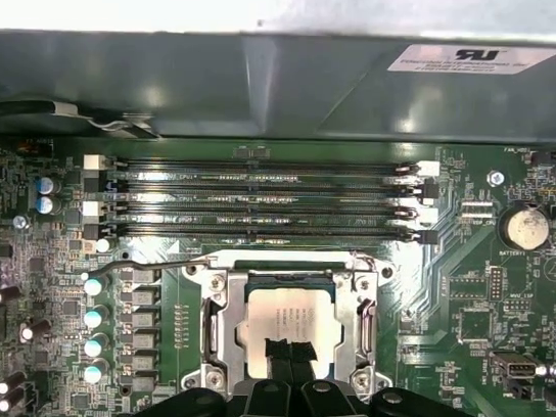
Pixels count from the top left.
<question>Relative to the camera, is the spot at pixel 406,256 nearer than the spot at pixel 17,62? Write 1 for yes and 0 for no.</question>
<answer>0</answer>
<question>What's the distance to the spot at pixel 210,210 from the camera position? Round it. Say it as you would aloud.</question>
<answer>twenty centimetres</answer>
<question>What's the distance to the spot at pixel 11,401 from the camera position? Round it. Say it as you would aloud.</question>
<answer>eighteen centimetres</answer>
<question>What's the range from the camera to the spot at pixel 40,243? Round it. Say it as you would aloud.</question>
<answer>nineteen centimetres</answer>
<question>how far away is the spot at pixel 155,348 from the camera in this shot
Round it. Say it as you would aloud.</question>
<answer>twenty centimetres</answer>
<question>Let me know the depth of the spot at pixel 396,195. Round it. Say it as you would aloud.</question>
<answer>twenty centimetres</answer>
